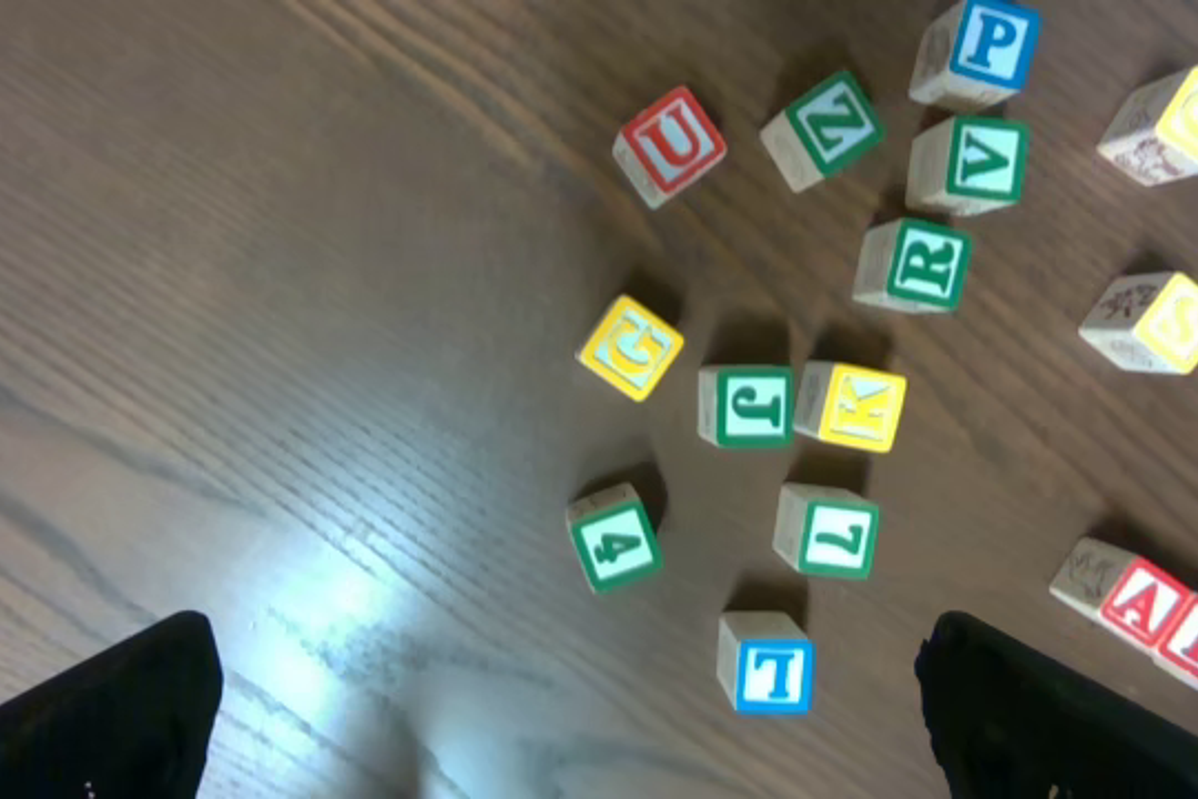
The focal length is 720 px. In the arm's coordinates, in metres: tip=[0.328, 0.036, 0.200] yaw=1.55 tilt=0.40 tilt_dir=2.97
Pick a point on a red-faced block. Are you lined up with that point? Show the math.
Red-faced block: at (671, 145)
Where the gripper would land: (529, 449)
Gap right in the image ≈ 0.051 m
Gap up in the image ≈ 0.117 m
Image right, in the arm's axes = (cos(yaw), sin(yaw)) = (cos(1.55), sin(1.55)) = (0.021, 1.000)
Image up, in the arm's axes = (-sin(yaw), cos(yaw)) = (-1.000, 0.021)
Move = gap right × image right + gap up × image up = 0.051 × (0.021, 1.000) + 0.117 × (-1.000, 0.021) = (-0.116, 0.053) m
New position = tip + move = (0.328, 0.036) + (-0.116, 0.053) = (0.212, 0.089) m
Distance to move = √((-0.116)² + 0.053²) = 0.128 m
Lined up (within 0.02 m)? 0.128 ≥ 0.02, so no
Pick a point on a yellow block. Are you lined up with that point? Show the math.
Yellow block: at (861, 400)
Where the gripper would land: (529, 449)
Gap right in the image ≈ 0.127 m
Gap up in the image ≈ 0.024 m
Image right, in the arm's axes = (cos(yaw), sin(yaw)) = (cos(1.55), sin(1.55)) = (0.021, 1.000)
Image up, in the arm's axes = (-sin(yaw), cos(yaw)) = (-1.000, 0.021)
Move = gap right × image right + gap up × image up = 0.127 × (0.021, 1.000) + 0.024 × (-1.000, 0.021) = (-0.021, 0.128) m
New position = tip + move = (0.328, 0.036) + (-0.021, 0.128) = (0.307, 0.164) m
Distance to move = √((-0.021)² + 0.128²) = 0.130 m
Lined up (within 0.02 m)? 0.130 ≥ 0.02, so no
